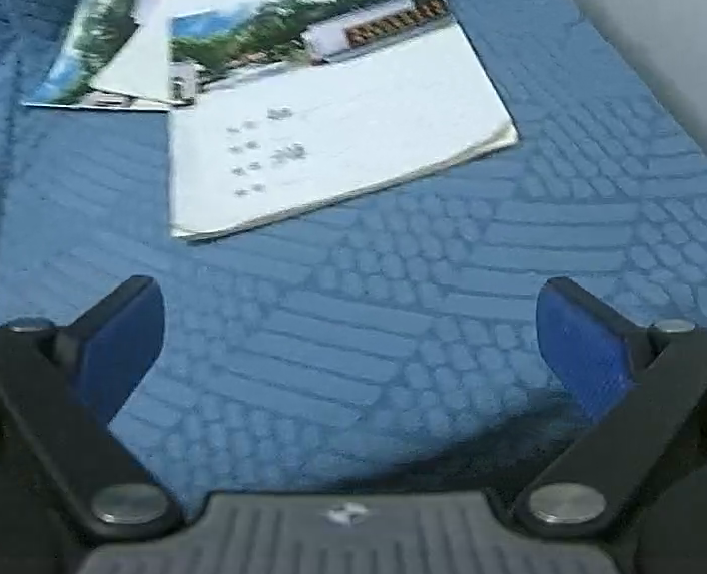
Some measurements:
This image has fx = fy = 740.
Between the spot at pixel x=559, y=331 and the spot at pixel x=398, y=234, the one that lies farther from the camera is the spot at pixel x=398, y=234.
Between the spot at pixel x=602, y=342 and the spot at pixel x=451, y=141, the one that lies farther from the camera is the spot at pixel x=451, y=141.
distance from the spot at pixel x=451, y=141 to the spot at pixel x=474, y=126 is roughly 1.5 centimeters
